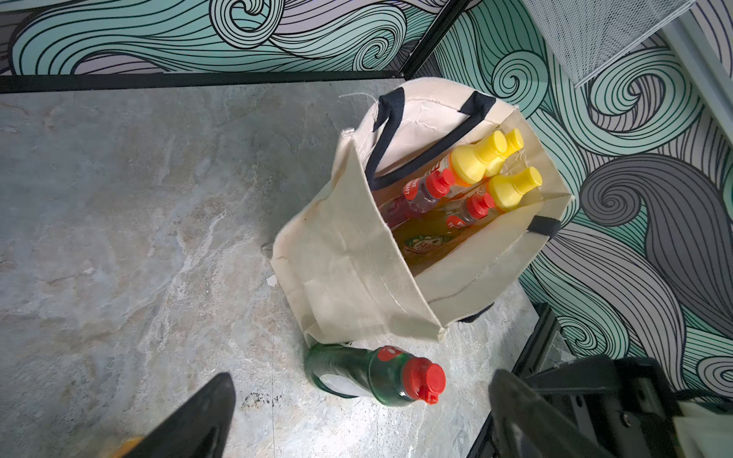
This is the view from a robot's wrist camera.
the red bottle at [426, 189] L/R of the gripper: right
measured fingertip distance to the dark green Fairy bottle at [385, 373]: 0.148 metres
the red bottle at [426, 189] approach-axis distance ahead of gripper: 0.244 metres
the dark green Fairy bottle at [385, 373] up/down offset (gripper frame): down 0.117 metres
